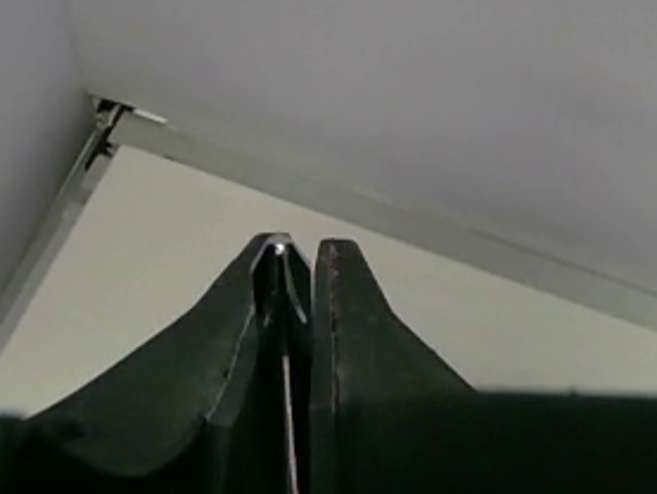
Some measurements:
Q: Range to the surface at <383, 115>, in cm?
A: 40.9
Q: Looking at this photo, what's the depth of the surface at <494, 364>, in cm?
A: 42.7
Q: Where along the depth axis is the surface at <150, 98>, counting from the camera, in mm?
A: 466
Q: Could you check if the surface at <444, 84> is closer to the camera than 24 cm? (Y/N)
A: N
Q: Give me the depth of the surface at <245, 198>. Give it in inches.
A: 18.0
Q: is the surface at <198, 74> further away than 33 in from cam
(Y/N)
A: N
